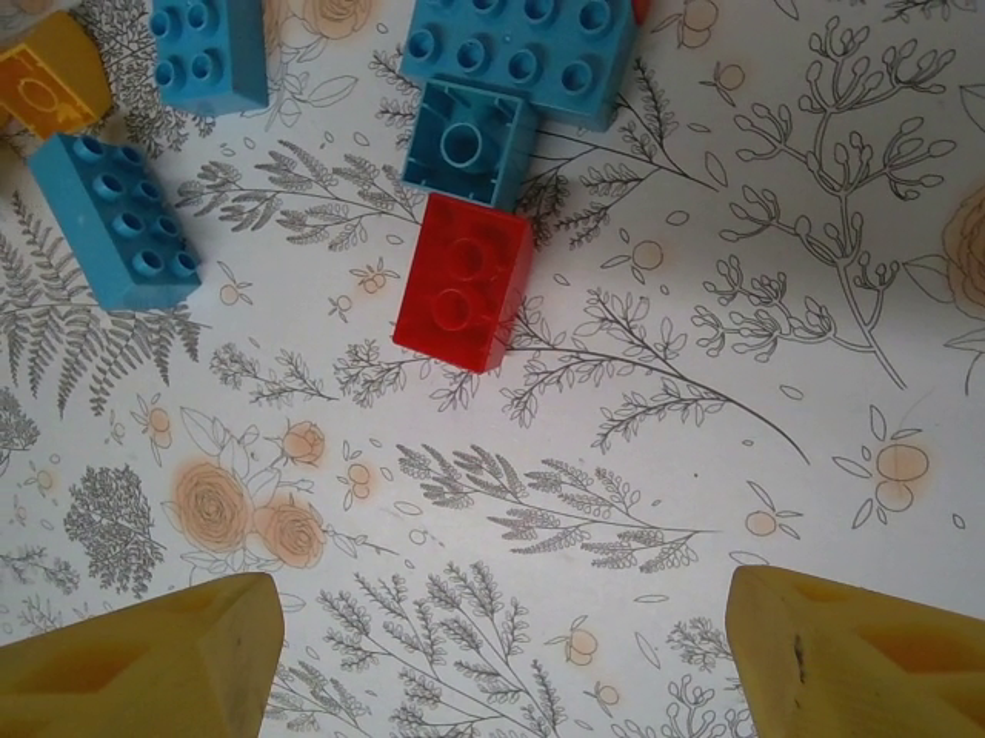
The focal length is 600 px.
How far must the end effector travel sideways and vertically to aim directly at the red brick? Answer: left 11 mm, then up 19 mm
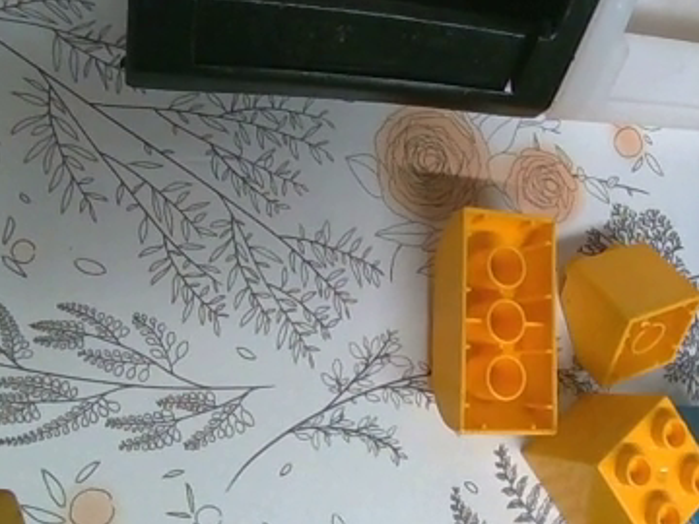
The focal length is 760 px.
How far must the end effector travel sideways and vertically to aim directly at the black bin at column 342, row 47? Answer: left 14 mm, then up 32 mm
